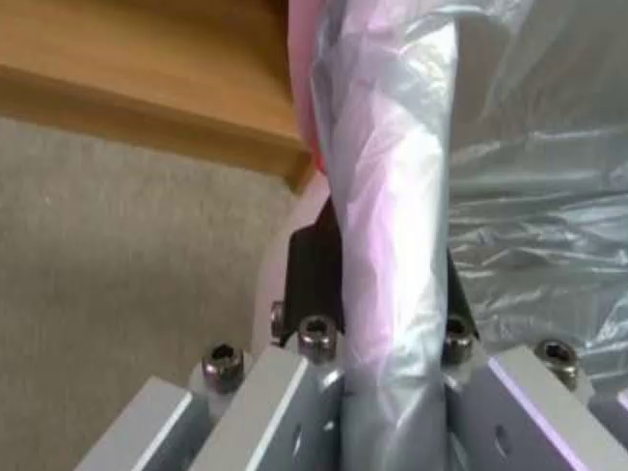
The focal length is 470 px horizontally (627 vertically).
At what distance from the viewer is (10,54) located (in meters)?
0.371

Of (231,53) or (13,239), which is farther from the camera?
(231,53)

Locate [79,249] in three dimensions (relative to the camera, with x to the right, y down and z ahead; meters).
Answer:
(-0.202, 0.009, 0.406)

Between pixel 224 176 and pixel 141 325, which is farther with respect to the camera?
pixel 224 176

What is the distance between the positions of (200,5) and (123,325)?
254mm

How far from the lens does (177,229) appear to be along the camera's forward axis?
0.454m

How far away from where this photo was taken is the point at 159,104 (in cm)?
41.5

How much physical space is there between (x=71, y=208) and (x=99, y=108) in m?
0.071

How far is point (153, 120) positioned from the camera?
43.9cm

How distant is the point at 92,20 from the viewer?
0.418 metres

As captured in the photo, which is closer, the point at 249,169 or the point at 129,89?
the point at 129,89

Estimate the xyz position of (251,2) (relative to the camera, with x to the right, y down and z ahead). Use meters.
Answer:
(-0.071, -0.196, 0.521)

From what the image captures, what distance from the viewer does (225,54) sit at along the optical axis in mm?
472

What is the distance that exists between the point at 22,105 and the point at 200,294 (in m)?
0.198

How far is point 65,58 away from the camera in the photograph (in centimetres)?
39.2

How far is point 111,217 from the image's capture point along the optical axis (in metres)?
0.428

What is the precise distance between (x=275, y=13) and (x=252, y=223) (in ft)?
0.601

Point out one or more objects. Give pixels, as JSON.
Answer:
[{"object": "bag", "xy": [391, 152]}]
